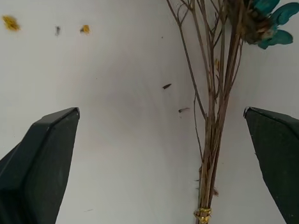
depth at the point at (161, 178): 16.6 centimetres
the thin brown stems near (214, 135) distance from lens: 16.0 centimetres
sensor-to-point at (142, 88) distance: 17.6 centimetres
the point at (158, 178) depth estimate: 16.6 centimetres
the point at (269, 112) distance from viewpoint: 9.6 centimetres
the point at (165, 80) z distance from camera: 17.4 centimetres
